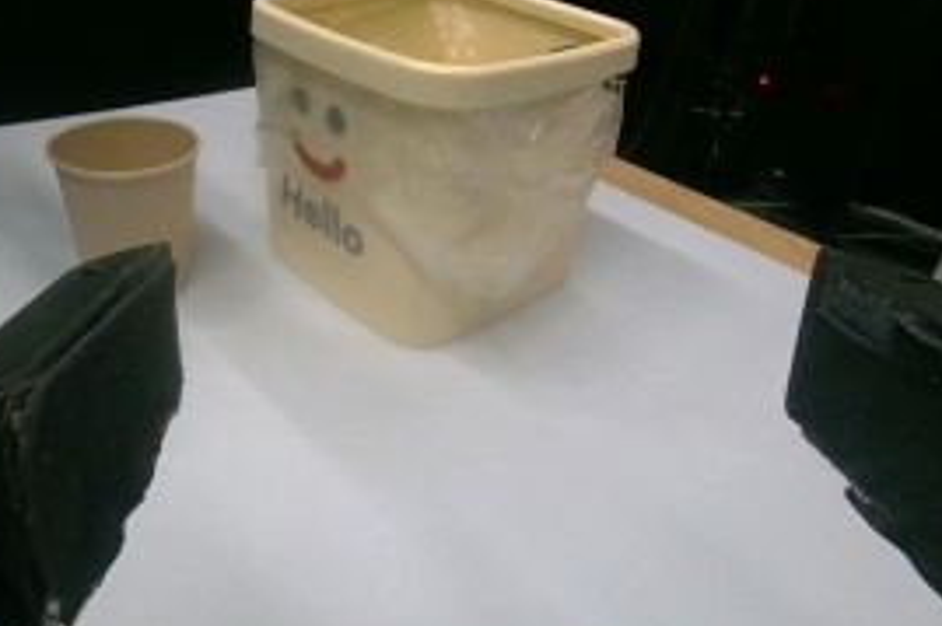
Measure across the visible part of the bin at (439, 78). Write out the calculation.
Actual span ≈ 18.9 cm
Edge pixels: (260, 157), (611, 157)
Span in pixels = 611 − 260 = 351 px
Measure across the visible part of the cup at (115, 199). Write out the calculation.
Actual span ≈ 5.8 cm
Edge pixels: (65, 197), (191, 204)
Span in pixels = √((191 − 65)² + (204 − 197)²) = 126 px
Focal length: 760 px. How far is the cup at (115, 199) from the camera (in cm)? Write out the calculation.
Depth = focal length × actual span ÷ span in pixels = 760 × 5.8 ÷ 126 = 35.0 cm
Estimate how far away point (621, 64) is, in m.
0.378
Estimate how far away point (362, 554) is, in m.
0.278
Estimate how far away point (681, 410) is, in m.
0.363
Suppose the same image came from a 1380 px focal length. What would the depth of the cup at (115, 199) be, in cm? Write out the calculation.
Depth = focal length × actual span ÷ span in pixels = 1380 × 5.8 ÷ 126 = 63.5 cm
